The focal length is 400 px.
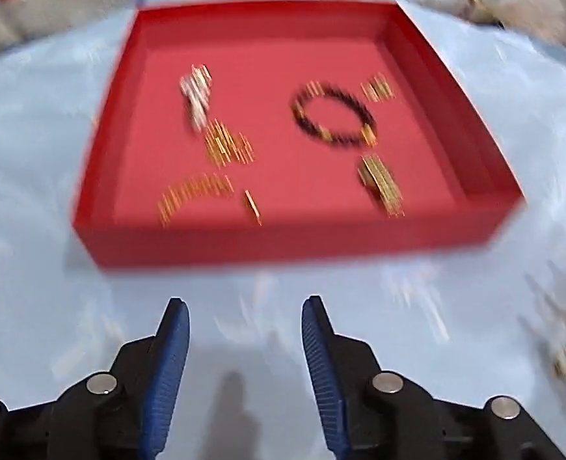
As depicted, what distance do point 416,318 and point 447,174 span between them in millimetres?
119

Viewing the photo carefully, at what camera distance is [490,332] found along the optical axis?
0.20 m

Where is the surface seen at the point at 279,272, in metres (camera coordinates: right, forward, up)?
(-0.002, 0.217, -0.023)

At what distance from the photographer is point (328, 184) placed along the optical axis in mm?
257

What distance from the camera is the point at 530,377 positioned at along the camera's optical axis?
0.18 meters

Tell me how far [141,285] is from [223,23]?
0.25 meters

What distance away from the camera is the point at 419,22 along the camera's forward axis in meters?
0.36

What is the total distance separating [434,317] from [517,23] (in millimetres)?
452

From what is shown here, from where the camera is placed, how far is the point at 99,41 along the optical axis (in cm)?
35.8

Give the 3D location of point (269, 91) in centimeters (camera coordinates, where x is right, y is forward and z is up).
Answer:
(-0.9, 30.7, 11.1)

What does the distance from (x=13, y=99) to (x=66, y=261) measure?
0.21m

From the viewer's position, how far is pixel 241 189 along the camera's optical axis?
0.25 metres

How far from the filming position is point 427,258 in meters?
0.23

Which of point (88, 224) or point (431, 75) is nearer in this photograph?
point (88, 224)

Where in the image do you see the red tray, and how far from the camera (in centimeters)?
(289,244), 20.1 centimeters

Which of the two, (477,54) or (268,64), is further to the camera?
(477,54)

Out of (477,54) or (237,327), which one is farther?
(477,54)

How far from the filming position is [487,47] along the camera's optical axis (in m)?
0.36
